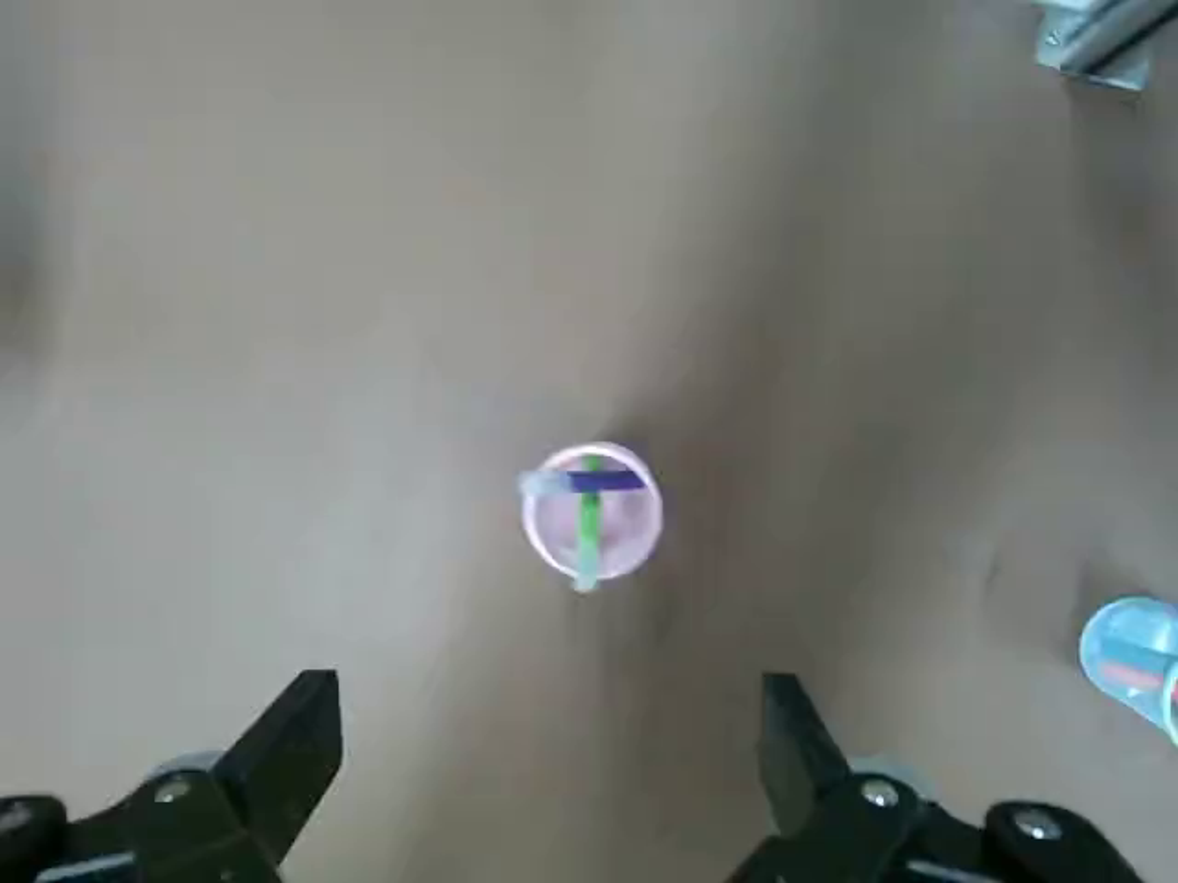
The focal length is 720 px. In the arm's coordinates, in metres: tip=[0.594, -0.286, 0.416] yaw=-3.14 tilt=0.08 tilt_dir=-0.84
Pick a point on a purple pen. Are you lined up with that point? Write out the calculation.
Purple pen: at (604, 482)
Where the gripper would land: (616, 486)
Offset right in the picture ≈ -0.008 m
Offset up in the picture ≈ 0.003 m
Picture right, in the arm's axes = (cos(yaw), sin(yaw)) = (cos(-3.14), sin(-3.14)) = (-1.000, -0.002)
Picture up, in the arm's axes = (-sin(yaw), cos(yaw)) = (0.002, -1.000)
Move = offset right × picture right + offset up × picture up = -0.008 × (-1.000, -0.002) + 0.003 × (0.002, -1.000) = (0.008, -0.003) m
Target = tip + move = (0.594, -0.286) + (0.008, -0.003) = (0.602, -0.289) m
Distance to move = √(0.008² + (-0.003)²) = 0.009 m
Lined up (within 0.02 m)? 0.009 < 0.02, so yes
